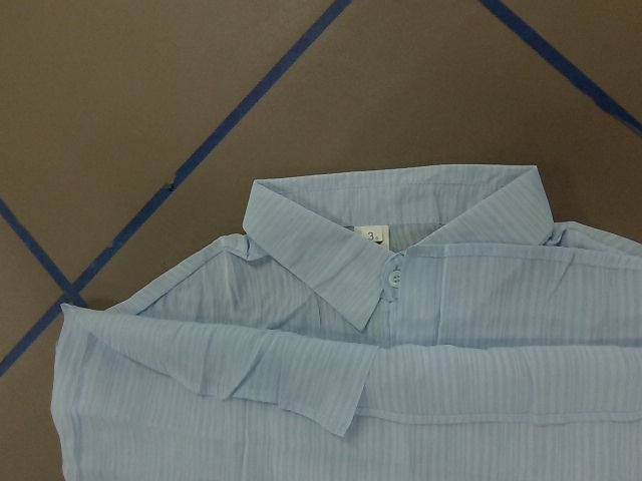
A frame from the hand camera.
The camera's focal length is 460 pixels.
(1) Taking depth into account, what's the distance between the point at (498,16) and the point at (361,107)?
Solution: around 11.4 centimetres
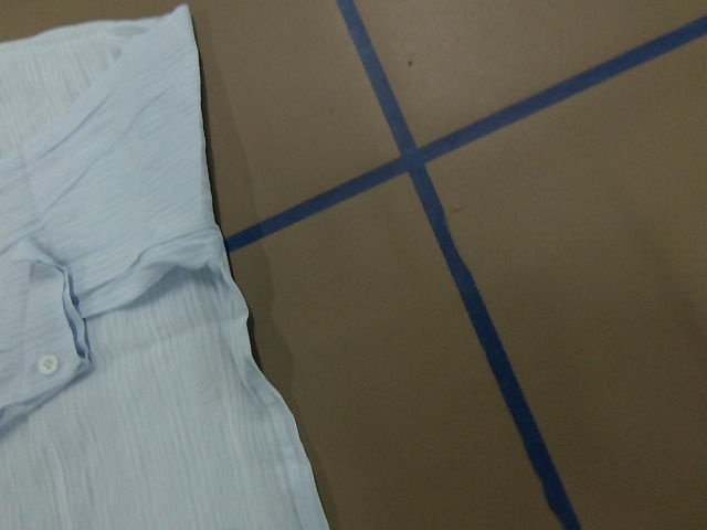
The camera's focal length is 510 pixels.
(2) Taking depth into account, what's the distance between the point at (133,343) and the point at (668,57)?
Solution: around 34.1 centimetres
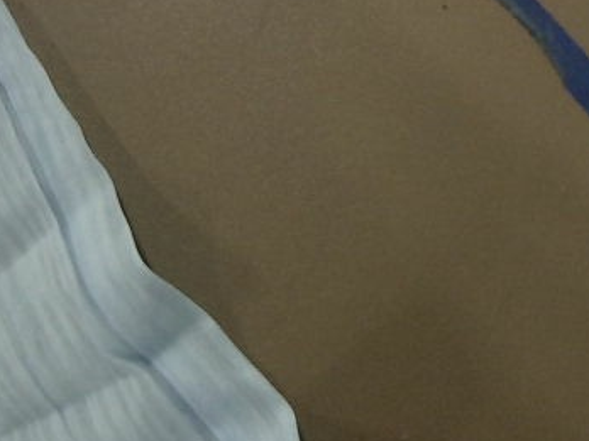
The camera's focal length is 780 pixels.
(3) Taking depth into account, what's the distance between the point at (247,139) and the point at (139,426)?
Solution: around 7.6 centimetres
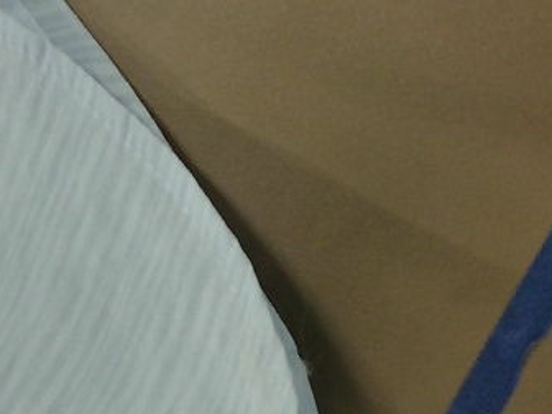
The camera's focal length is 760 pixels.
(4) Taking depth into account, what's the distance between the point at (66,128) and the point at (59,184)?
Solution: around 1.4 centimetres
